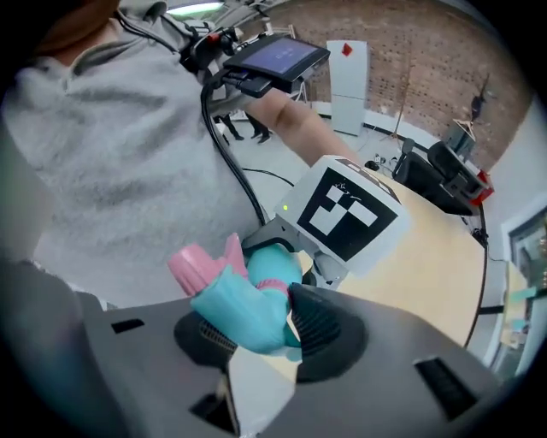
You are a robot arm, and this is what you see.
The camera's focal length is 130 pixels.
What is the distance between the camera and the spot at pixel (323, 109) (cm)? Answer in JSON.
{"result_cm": 211.0}
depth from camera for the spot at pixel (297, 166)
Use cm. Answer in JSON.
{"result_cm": 186.7}
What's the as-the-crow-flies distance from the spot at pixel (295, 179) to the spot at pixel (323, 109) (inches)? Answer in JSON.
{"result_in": 75.7}
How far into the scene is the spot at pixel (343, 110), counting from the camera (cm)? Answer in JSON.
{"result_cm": 152.7}
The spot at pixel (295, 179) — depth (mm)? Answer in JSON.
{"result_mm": 1774}
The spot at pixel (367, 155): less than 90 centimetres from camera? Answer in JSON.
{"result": false}
